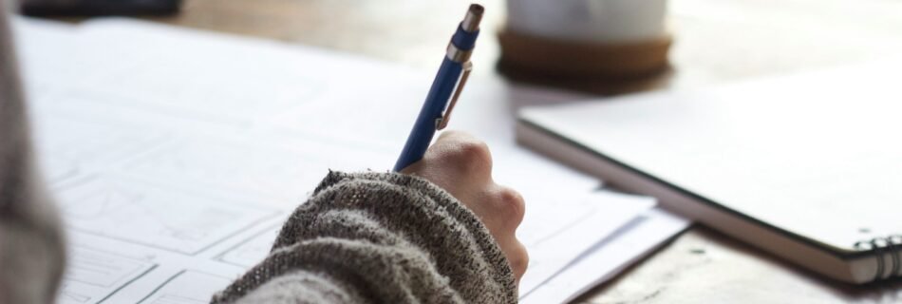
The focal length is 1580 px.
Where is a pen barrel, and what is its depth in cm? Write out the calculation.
Pixel: (430, 113)
Edge pixels: (400, 170), (455, 62)
Size in pixels = sqrt((455 - 400)^2 + (170 - 62)^2) = 121 px
Real size ≈ 5.3 cm
Depth = focal length * real size / size in pixels = 1580 * 5.3 / 121 = 69.2 cm
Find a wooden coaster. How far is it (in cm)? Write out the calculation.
Pixel: (581, 56)
Edge pixels: (501, 54), (667, 60)
Size in pixels = sqrt((667 - 501)^2 + (60 - 54)^2) = 166 px
Real size ≈ 11.2 cm
Depth = focal length * real size / size in pixels = 1580 * 11.2 / 166 = 106.6 cm
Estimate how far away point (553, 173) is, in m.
0.878
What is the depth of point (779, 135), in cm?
88.2
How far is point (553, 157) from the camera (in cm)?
90.5
